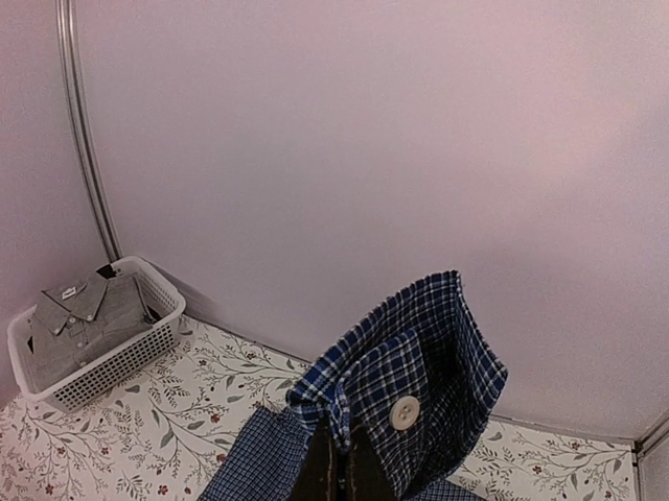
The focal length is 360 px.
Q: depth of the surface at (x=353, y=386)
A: Its depth is about 9.4 cm.
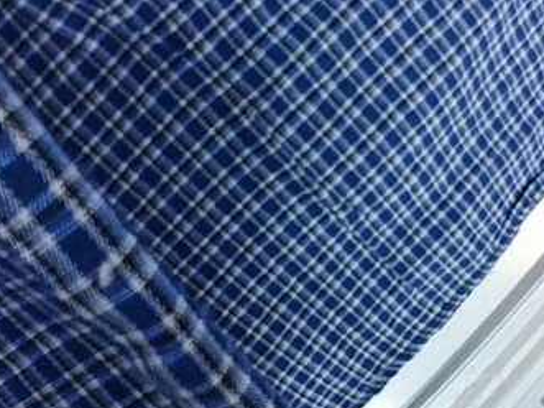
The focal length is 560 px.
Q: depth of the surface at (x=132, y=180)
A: Its depth is about 12.3 cm.
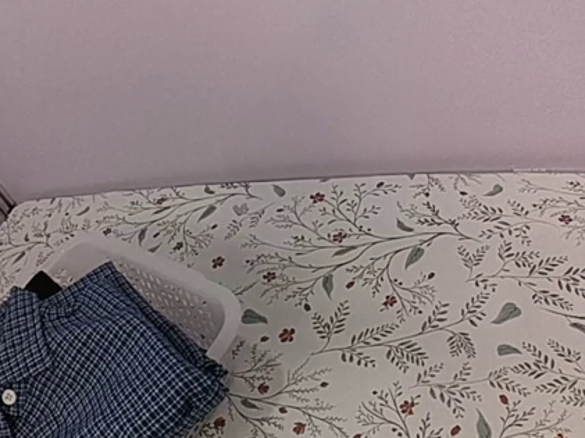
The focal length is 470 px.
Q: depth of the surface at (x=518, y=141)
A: Its depth is about 52.0 cm.
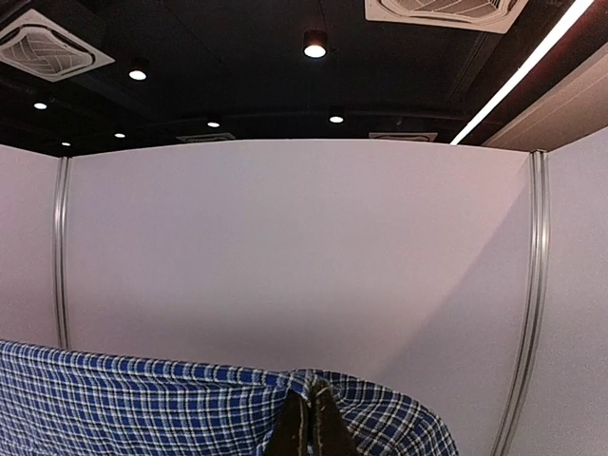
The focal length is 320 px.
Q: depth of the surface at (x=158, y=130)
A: Its depth is about 359.5 cm.
